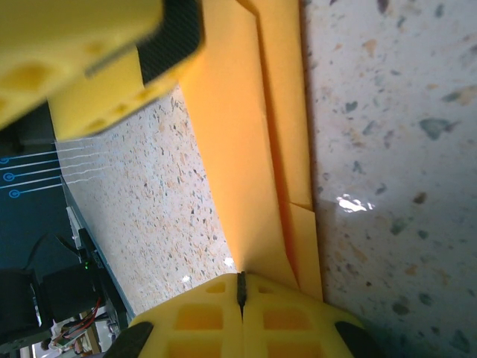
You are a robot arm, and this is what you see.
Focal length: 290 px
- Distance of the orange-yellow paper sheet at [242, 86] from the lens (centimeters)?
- As far as I can tell, the orange-yellow paper sheet is 7.1 centimeters from the camera.
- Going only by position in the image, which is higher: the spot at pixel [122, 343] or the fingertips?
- In the image, the fingertips appear higher than the spot at pixel [122, 343].
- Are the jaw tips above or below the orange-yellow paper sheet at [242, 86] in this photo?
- In the photo, the jaw tips are below the orange-yellow paper sheet at [242, 86].
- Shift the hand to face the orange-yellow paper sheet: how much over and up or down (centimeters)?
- To line the gripper up with the orange-yellow paper sheet, it should move 0.1 centimeters to the left and 6.2 centimeters up.
